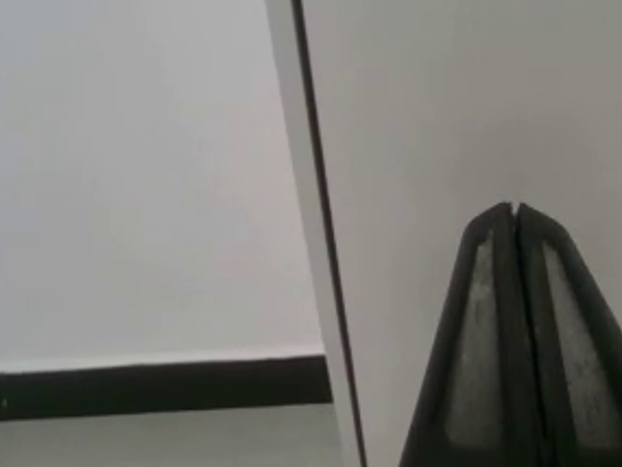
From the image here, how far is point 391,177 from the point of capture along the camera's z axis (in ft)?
0.828

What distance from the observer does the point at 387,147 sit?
245 mm

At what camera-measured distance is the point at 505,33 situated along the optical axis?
21.8cm

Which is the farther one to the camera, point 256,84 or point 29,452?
point 29,452

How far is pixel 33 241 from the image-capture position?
60.2cm

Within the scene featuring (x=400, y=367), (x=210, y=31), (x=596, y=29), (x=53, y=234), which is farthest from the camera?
(x=53, y=234)

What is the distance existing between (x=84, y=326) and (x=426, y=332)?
16.83 inches

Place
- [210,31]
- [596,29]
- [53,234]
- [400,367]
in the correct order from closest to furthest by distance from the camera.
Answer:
[596,29] < [400,367] < [210,31] < [53,234]

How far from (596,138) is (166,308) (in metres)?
0.459

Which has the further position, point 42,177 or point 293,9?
point 42,177

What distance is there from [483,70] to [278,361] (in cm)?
46.4

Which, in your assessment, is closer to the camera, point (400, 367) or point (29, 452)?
point (400, 367)

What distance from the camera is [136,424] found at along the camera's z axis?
697mm

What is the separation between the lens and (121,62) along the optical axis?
19.80 inches

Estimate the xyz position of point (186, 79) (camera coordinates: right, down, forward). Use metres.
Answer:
(-0.079, -0.102, 0.505)

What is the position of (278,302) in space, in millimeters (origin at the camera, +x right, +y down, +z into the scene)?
(-25, 58, 618)

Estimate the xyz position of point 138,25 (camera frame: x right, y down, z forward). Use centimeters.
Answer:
(-10.5, -13.1, 48.6)

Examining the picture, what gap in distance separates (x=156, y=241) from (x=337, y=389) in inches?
12.05

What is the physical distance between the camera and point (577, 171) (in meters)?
0.247

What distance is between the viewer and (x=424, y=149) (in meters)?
0.244

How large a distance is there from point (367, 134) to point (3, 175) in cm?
40.2

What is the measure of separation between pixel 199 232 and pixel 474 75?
0.382 metres

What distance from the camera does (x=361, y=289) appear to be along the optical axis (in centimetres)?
28.4
